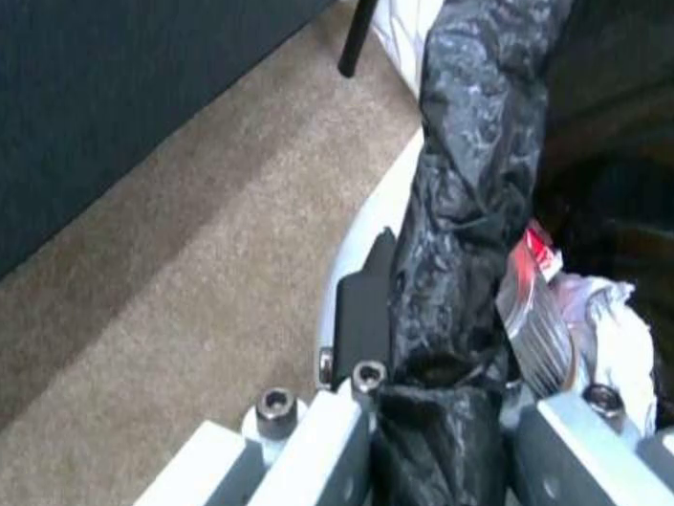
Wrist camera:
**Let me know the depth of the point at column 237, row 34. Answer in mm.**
The point at column 237, row 34 sits about 352 millimetres away.

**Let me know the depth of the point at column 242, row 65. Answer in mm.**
The point at column 242, row 65 sits about 383 millimetres away.

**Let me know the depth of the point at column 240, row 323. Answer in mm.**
The point at column 240, row 323 sits about 532 millimetres away.

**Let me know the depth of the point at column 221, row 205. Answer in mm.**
The point at column 221, row 205 sits about 577 millimetres away.

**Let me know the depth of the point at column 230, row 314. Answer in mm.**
The point at column 230, row 314 sits about 533 millimetres away.

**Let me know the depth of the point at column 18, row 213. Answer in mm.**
The point at column 18, row 213 sits about 268 millimetres away.

